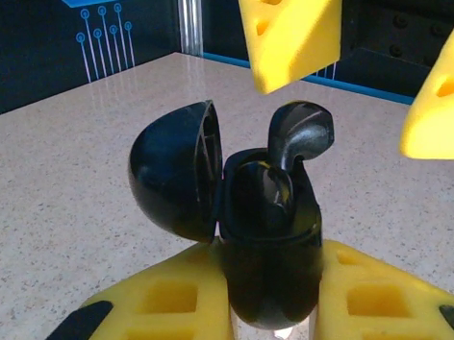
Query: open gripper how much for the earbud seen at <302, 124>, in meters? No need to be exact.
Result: The earbud seen at <302, 124>: about 0.02 m.
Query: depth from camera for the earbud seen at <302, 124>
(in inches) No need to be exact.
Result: The depth is 4 in.
